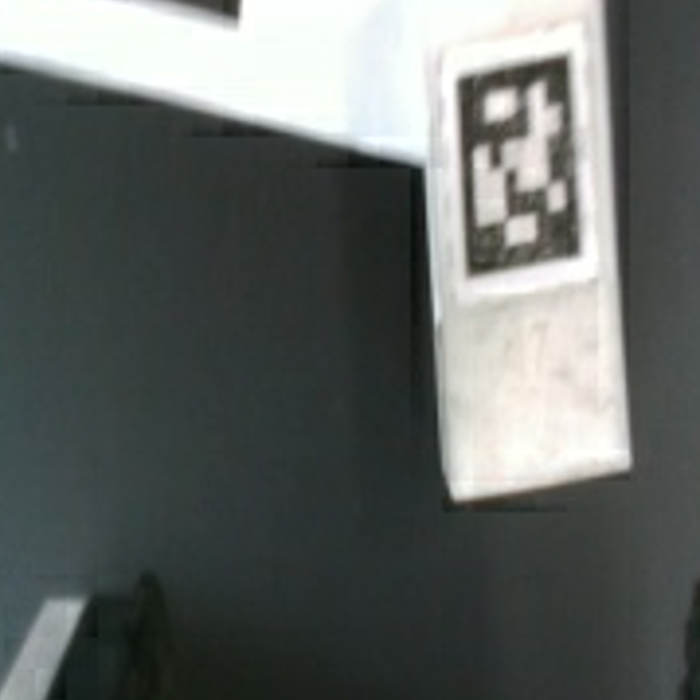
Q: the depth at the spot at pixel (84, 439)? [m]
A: 0.14 meters
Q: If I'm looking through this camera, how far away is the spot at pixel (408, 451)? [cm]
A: 14 centimeters
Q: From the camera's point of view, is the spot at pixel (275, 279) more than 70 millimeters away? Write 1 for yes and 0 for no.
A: 1
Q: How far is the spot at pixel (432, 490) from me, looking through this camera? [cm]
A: 14 centimeters
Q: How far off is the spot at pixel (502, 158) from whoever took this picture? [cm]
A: 11 centimeters
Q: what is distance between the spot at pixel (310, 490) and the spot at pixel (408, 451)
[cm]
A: 2 centimeters
